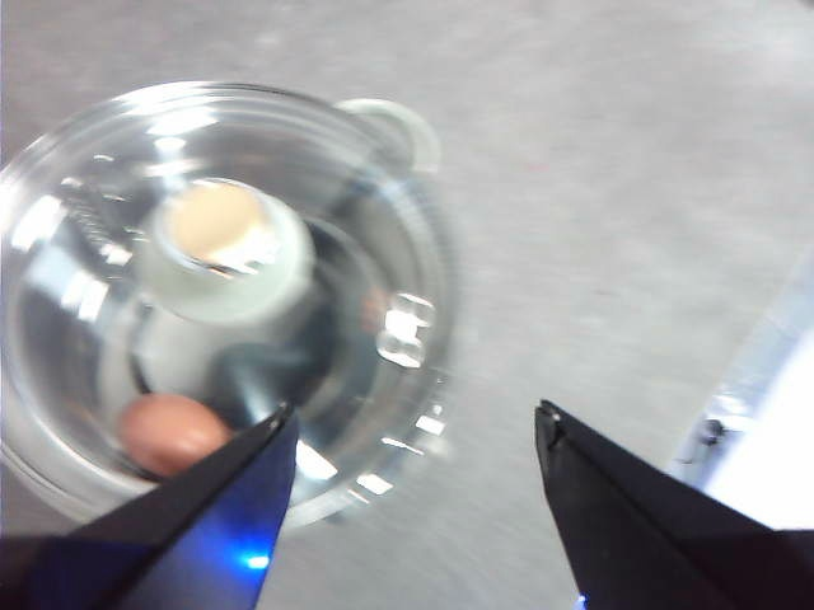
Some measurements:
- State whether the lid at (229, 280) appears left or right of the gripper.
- left
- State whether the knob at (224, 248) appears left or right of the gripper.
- left
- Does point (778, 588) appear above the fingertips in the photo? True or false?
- false
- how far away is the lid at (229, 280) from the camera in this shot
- 9.7 inches
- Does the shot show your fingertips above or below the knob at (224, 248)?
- below
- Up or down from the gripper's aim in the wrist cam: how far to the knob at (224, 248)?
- up by 0.4 inches
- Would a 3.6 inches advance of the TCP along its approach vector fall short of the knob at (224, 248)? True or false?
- true
